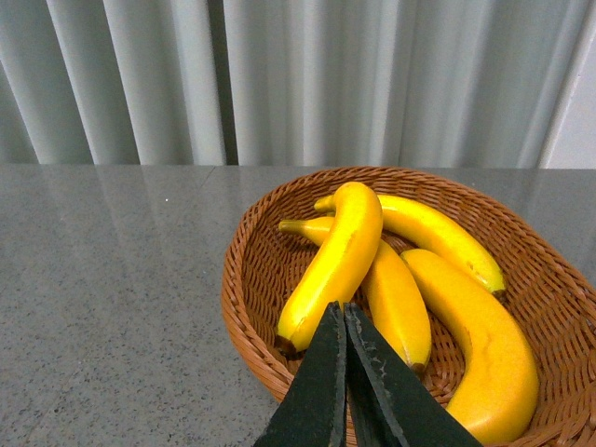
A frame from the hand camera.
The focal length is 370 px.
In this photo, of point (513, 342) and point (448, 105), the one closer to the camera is point (513, 342).
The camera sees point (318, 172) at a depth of 16.7 inches.
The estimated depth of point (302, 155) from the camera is 25.9 inches.
